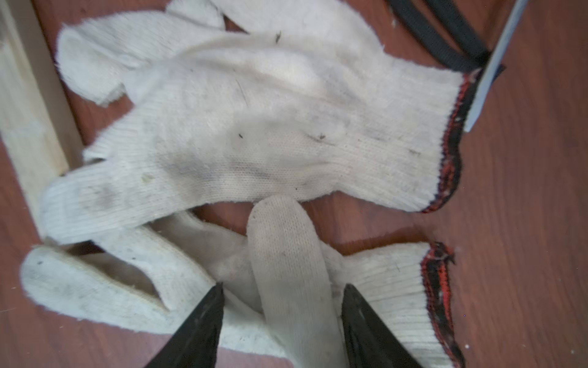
Aligning the claw with the glove at (260, 115) in the gripper frame takes 1 centimetre to the left and 7 centimetres up.
Along the tool axis, the glove at (260, 115) sits beyond the tool tip by 4 centimetres.
